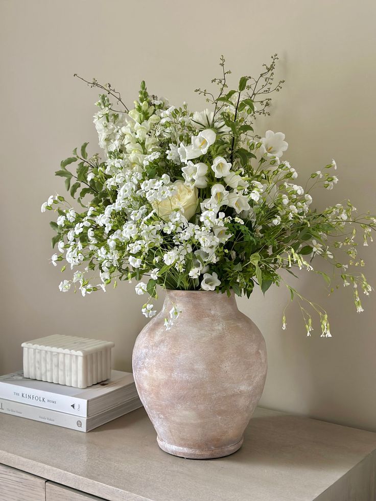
How far is the vase neck seen at (200, 302) from me, looking through this camera? Round it.
4 feet.
How much is the distance from the vase neck seen at (200, 302) to the marble box seen at (67, 360)? Round it.
1 foot.
Does the width of the textured clay vase seen at (200, 373) exceed 0.5 feet? Write 1 for yes and 0 for no.
1
Which of these is closer to the viewer: the marble box seen at (67, 360) or the textured clay vase seen at (200, 373)?
The textured clay vase.
Identify the larger of the fluted marble lid seen at (68, 344) and the vase base seen at (198, 451).
The fluted marble lid.
